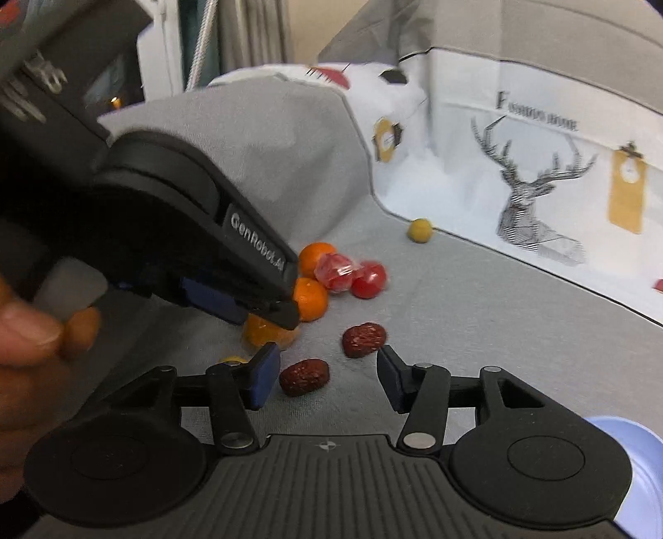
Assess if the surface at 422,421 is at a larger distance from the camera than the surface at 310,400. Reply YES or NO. NO
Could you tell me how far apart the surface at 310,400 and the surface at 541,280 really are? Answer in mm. About 253 mm
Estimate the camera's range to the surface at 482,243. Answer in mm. About 313 mm
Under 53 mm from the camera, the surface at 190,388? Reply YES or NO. NO
